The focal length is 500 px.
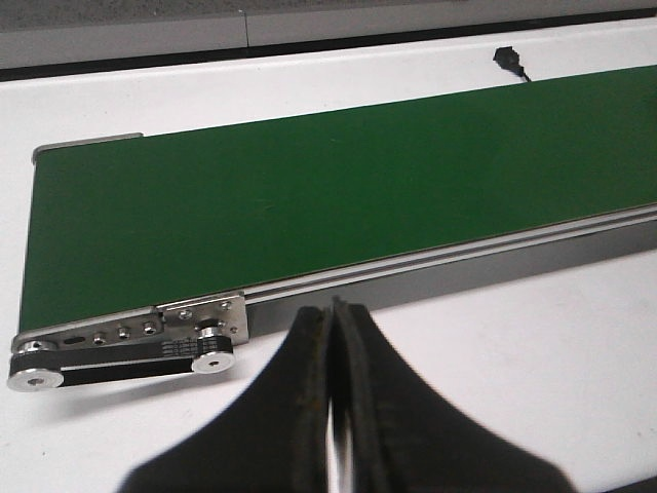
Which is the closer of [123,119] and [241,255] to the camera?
[241,255]

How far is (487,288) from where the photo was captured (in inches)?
16.36

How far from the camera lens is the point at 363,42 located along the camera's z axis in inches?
23.82

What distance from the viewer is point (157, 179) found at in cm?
37.0

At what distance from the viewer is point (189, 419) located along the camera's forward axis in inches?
13.33

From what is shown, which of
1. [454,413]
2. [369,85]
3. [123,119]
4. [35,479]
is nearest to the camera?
[454,413]

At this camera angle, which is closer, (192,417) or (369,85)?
(192,417)

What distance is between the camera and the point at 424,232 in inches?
13.95

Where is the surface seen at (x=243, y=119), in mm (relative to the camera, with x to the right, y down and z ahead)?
(-88, -109, 519)

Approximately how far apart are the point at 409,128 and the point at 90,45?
1.137ft

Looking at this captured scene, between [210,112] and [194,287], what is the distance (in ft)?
0.847

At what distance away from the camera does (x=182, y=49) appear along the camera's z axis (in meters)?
0.557

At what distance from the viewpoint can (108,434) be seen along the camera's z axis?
329mm

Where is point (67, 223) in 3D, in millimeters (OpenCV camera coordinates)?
(-176, -2, 342)

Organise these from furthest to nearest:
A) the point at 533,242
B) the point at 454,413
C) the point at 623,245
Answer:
the point at 623,245
the point at 533,242
the point at 454,413

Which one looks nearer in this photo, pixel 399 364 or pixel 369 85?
pixel 399 364

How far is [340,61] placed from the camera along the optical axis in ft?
1.922

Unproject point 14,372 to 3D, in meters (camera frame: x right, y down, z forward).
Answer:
(-0.170, 0.079, 0.276)

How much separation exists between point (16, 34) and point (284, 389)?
55.6 centimetres

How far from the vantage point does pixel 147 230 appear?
0.342 m

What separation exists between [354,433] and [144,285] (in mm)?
262

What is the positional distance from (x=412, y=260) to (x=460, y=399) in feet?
0.354

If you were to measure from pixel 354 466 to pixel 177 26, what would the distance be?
536 millimetres
